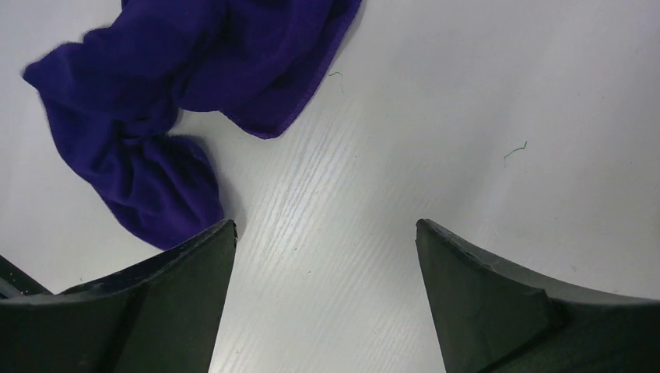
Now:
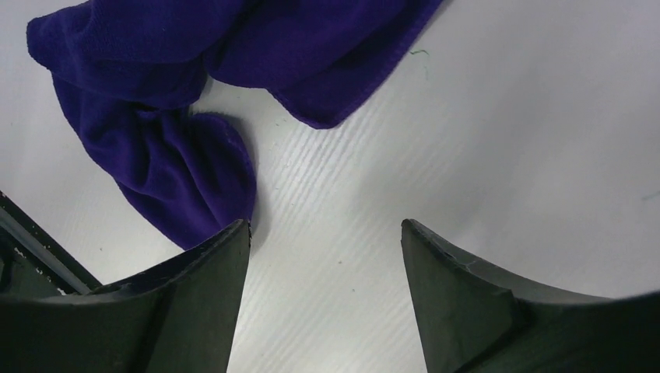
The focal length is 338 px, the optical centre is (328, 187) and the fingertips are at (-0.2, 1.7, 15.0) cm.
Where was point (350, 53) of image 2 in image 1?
[283, 78]
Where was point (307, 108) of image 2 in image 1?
[255, 124]
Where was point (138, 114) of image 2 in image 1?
[123, 142]
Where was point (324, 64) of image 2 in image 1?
[263, 88]
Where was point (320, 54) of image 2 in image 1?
[259, 79]
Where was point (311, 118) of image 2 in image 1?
[259, 130]
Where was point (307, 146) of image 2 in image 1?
[259, 155]
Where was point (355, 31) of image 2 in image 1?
[282, 61]
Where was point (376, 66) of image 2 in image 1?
[303, 86]
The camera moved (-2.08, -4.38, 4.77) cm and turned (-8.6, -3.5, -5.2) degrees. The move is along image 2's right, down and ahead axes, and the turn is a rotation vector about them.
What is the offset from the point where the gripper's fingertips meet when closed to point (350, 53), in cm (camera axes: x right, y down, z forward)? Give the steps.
Match in image 1: (283, 78)
Lens distortion: small
Corrected for the turn = (283, 78) rotated by (8.6, 3.5, 5.2) degrees = (315, 17)
Shift in y = 17 - 53 = -36 px
Pixels from centre = 17 - 187 = -170 px
Depth = (focal length · move down - pixels from centre · move ahead) / shift = (338 · (-4.38) - (-170) · 4.77) / (-36) = (-1480.44 - (-810.9)) / (-36) = -669.54 / (-36) = 18.6 cm
Right of the camera = (x - centre x) · depth / focal length = (350 - 328) · 18.6 / 338 = 1.2 cm
Down from the camera = (y - centre y) · depth / focal length = (53 - 187) · 18.6 / 338 = -7.4 cm
From the fingertips = (right, down, depth) - fingertips = (1.2, -7.4, 18.6) - (-0.2, 1.7, 15.0) = (1.4, -9.1, 3.6) cm
Would closing now pinch that exact spot? no
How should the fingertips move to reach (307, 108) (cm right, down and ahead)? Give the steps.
Match in image 1: (255, 124)
Lens distortion: small
Corrected for the turn = (255, 124) rotated by (8.6, 3.5, 5.2) degrees = (282, 65)
Shift in y = 65 - 108 = -43 px
Pixels from centre = 65 - 187 = -122 px
Depth = (focal length · move down - pixels from centre · move ahead) / shift = (338 · (-4.38) - (-122) · 4.77) / (-43) = (-1480.44 - (-581.94)) / (-43) = -898.5 / (-43) = 20.9 cm
Right of the camera = (x - centre x) · depth / focal length = (307 - 328) · 20.9 / 338 = -1.3 cm
Down from the camera = (y - centre y) · depth / focal length = (108 - 187) · 20.9 / 338 = -4.9 cm
From the fingertips = (right, down, depth) - fingertips = (-1.3, -4.9, 20.9) - (-0.2, 1.7, 15.0) = (-1.1, -6.6, 5.9) cm
Would closing now pinch that exact spot? no
